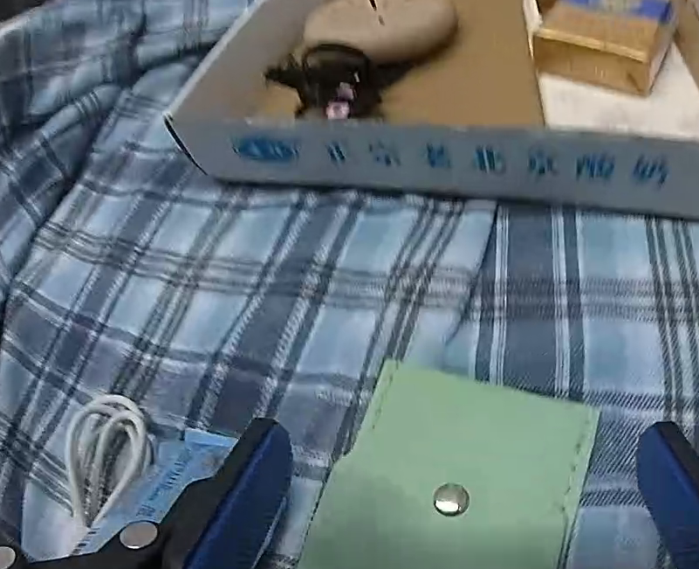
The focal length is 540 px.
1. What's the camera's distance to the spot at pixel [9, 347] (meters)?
Somewhere near 0.222 meters.
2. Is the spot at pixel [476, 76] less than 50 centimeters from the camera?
Yes
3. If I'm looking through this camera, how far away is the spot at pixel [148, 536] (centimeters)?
The depth is 7.7 centimeters.
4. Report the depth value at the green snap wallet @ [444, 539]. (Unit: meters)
The camera is 0.135 meters from the green snap wallet @ [444, 539].
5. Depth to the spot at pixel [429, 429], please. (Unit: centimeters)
Roughly 15.5 centimeters from the viewpoint.
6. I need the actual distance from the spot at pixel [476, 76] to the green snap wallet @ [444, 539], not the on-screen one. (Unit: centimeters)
They're about 20.2 centimeters apart.
